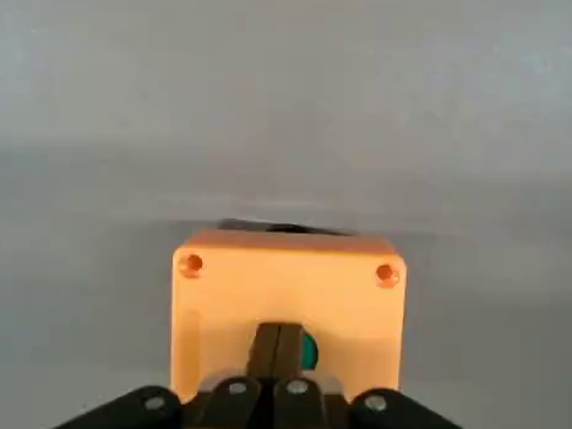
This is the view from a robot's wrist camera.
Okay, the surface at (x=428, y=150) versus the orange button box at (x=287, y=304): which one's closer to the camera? The nearer one is the orange button box at (x=287, y=304).
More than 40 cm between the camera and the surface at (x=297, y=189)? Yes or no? No
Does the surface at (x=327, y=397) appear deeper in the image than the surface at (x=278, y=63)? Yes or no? No
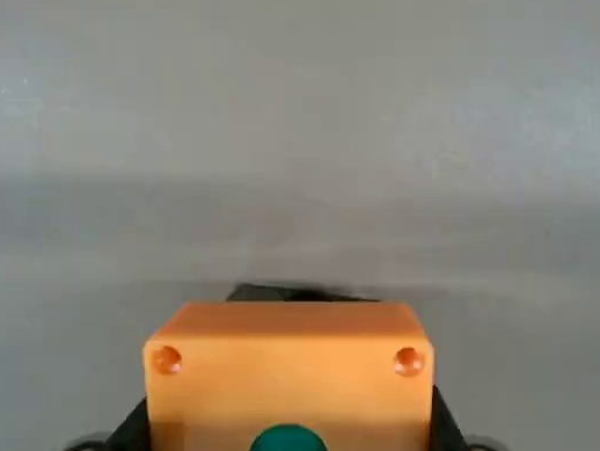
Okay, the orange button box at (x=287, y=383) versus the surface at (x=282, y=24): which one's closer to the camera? The nearer one is the orange button box at (x=287, y=383).
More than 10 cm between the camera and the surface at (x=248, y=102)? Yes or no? Yes
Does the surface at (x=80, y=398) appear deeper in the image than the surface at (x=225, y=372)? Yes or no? Yes
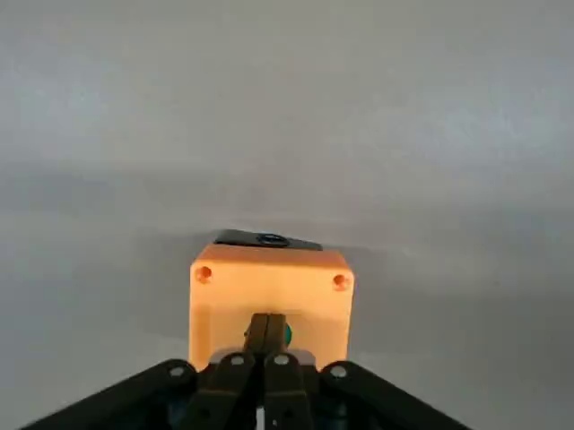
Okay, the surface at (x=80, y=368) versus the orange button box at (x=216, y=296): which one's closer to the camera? The nearer one is the orange button box at (x=216, y=296).
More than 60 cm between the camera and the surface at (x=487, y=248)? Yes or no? No
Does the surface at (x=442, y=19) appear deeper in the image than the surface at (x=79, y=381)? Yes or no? No
